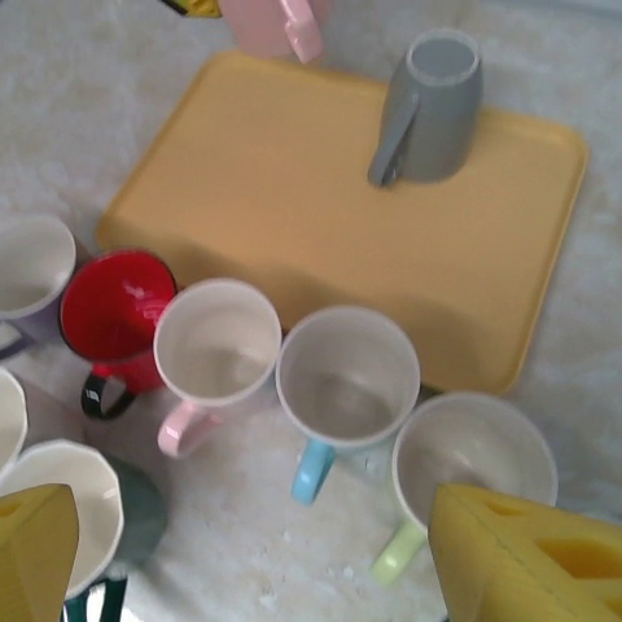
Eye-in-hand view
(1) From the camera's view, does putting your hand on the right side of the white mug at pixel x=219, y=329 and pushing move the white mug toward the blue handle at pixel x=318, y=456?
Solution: no
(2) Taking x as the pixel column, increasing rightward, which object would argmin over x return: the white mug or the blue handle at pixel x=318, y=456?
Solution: the white mug
